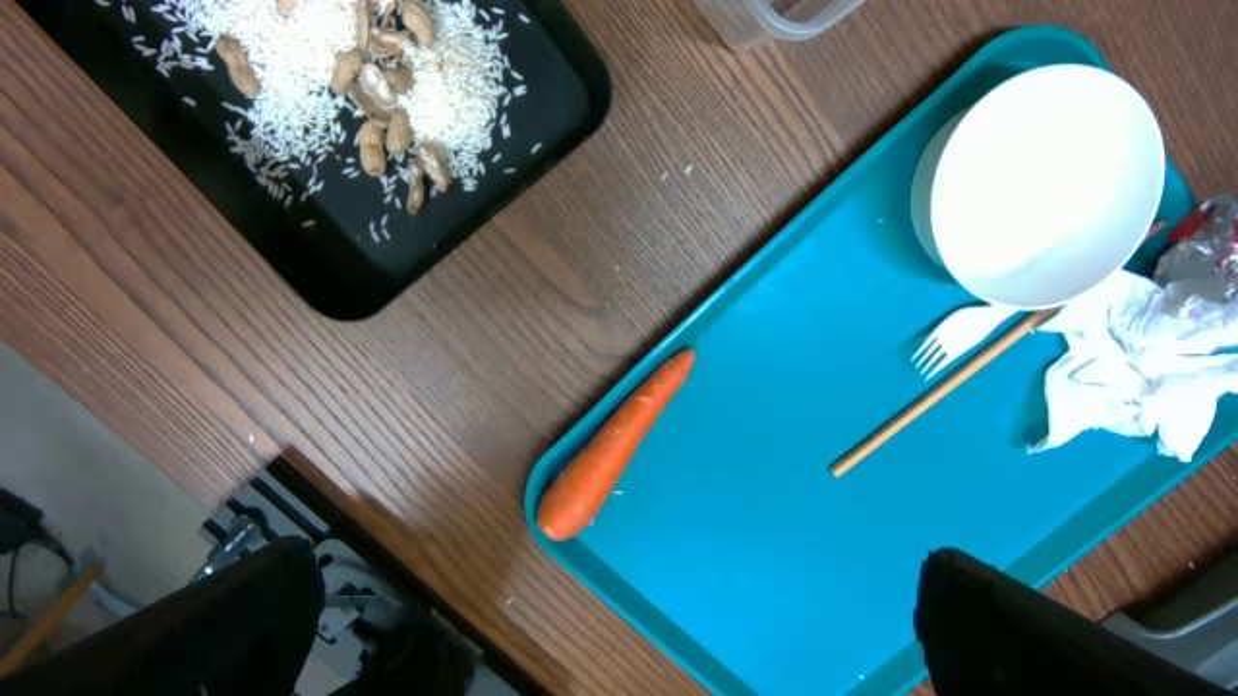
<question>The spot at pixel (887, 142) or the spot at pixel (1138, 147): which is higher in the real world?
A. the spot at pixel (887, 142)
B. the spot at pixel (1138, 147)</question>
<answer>B</answer>
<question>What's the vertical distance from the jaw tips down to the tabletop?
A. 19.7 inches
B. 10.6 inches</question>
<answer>B</answer>
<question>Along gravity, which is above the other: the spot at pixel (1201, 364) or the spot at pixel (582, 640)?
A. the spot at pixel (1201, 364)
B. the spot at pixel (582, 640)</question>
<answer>A</answer>
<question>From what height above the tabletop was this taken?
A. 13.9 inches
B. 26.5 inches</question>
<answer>A</answer>
